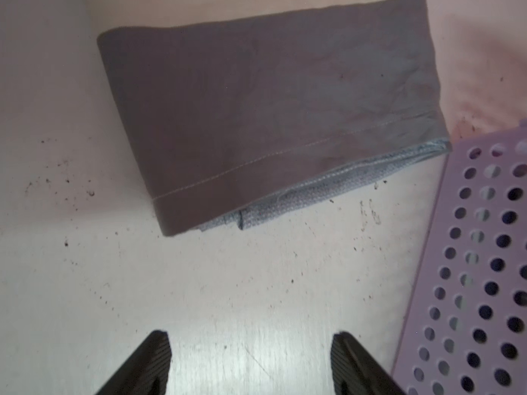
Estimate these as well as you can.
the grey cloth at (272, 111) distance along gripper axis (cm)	9
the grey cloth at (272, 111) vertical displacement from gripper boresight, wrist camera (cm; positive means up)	+7
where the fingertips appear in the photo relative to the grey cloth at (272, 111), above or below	below
